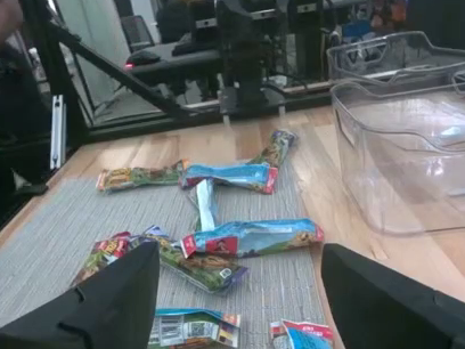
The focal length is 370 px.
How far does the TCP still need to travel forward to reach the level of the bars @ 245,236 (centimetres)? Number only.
20.5
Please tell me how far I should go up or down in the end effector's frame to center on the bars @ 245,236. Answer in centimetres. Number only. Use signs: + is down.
10.0
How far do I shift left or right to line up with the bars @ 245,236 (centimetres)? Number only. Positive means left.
-2.5
